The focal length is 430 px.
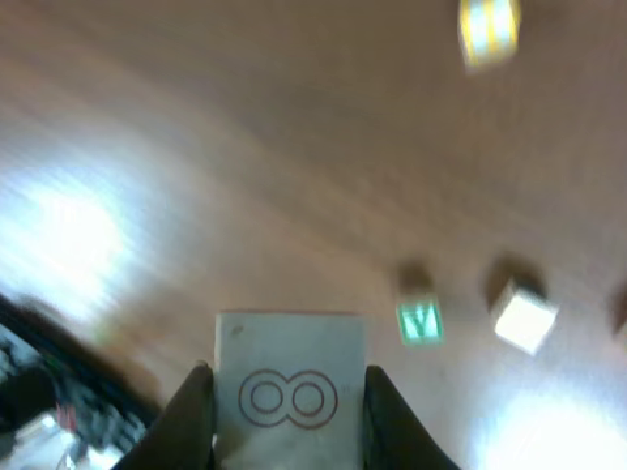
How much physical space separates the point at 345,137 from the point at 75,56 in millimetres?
290

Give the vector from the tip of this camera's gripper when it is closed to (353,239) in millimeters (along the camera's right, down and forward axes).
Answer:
(40, -31, 271)

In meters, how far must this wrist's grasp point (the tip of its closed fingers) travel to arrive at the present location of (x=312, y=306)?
0.293

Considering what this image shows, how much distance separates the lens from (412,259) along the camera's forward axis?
0.355m

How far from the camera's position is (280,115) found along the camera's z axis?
1.194 ft

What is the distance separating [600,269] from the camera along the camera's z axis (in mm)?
321

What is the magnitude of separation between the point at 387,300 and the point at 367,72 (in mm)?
189

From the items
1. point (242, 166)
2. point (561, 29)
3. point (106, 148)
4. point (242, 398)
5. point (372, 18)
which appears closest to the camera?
point (242, 398)

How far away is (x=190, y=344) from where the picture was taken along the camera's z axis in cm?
43.1

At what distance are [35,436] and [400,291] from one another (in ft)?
1.397

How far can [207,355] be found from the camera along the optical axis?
0.428 m

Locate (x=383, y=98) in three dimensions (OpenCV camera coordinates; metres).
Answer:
(0.055, -0.108, 0.340)

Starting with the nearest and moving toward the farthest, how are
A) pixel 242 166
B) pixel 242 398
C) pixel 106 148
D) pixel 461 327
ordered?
1. pixel 242 398
2. pixel 461 327
3. pixel 242 166
4. pixel 106 148

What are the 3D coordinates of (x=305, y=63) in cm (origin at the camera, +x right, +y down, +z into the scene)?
(-0.7, -14.3, 35.1)

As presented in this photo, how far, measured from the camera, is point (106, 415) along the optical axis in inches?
17.88

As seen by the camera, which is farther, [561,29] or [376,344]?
[376,344]

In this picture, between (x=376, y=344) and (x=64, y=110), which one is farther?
(x=64, y=110)

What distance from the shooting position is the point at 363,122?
34.7 centimetres

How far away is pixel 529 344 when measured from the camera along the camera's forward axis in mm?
342

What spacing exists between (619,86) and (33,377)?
0.568 metres

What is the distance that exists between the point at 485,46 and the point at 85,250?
1.381ft

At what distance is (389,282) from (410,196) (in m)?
0.075

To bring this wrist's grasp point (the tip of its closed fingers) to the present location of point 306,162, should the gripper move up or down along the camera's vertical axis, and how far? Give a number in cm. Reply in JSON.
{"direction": "up", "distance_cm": 9.7}

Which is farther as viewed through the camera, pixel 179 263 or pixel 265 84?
pixel 179 263

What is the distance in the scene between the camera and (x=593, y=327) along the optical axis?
32.9 centimetres

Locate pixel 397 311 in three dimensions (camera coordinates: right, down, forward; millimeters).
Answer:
(71, 65, 366)

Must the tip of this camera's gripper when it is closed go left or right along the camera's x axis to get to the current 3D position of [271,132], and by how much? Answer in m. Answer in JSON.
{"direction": "left", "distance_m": 0.031}
